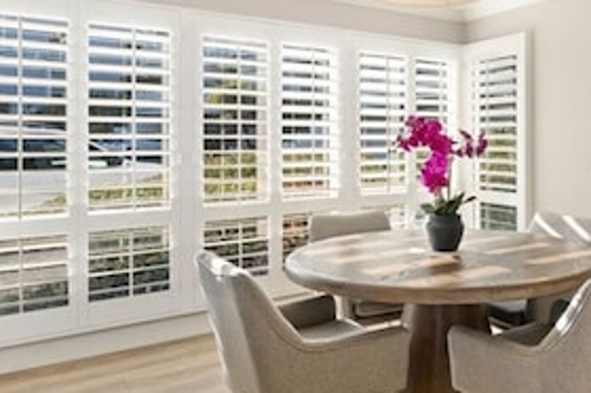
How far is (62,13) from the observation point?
147 inches

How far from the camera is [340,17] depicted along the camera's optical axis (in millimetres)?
4520

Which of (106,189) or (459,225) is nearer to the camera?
(459,225)

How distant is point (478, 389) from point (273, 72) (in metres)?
2.81

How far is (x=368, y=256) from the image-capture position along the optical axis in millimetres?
2527

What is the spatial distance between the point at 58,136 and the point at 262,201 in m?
1.28

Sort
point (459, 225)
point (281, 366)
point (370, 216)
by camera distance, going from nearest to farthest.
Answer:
point (281, 366) < point (459, 225) < point (370, 216)

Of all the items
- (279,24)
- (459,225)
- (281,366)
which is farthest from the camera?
(279,24)

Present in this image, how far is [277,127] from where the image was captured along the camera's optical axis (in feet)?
14.1

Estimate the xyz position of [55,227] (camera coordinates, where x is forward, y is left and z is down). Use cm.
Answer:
(382, 129, 15)

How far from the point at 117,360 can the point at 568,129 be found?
329 cm

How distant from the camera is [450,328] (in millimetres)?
2296

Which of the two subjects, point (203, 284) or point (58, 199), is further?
point (58, 199)

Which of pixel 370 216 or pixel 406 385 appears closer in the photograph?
pixel 406 385

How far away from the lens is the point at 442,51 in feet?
16.0

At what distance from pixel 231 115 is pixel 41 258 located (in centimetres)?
135

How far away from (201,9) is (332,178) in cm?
148

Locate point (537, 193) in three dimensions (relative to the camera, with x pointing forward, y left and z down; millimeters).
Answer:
(4418, -1900, -18)

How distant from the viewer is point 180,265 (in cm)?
412

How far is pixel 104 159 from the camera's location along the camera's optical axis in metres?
3.87

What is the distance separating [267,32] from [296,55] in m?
0.26

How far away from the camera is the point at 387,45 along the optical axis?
4.63 meters

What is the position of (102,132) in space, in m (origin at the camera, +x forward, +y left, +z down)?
(3.84, 1.08, -0.40)
